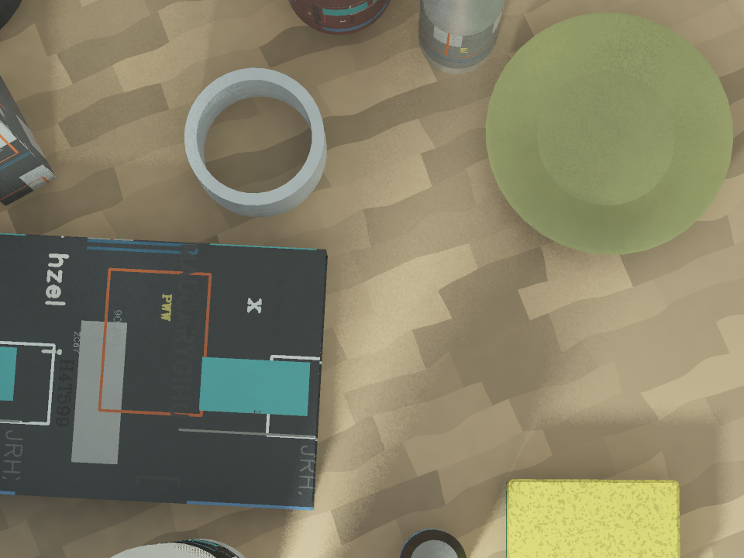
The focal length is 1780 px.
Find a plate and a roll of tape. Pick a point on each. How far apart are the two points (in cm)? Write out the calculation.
Plate: at (609, 133), depth ≈ 121.1 cm
Roll of tape: at (230, 94), depth ≈ 119.7 cm
Gap across the image ≈ 25.8 cm
Depth gap = 121.1 - 119.7 = 1.4 cm
Distance = √(gap across the image² + depth gap²) = √(25.8² + 1.4²) = 25.8 cm
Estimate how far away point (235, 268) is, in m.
1.17
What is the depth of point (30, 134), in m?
1.20
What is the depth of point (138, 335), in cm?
116.7
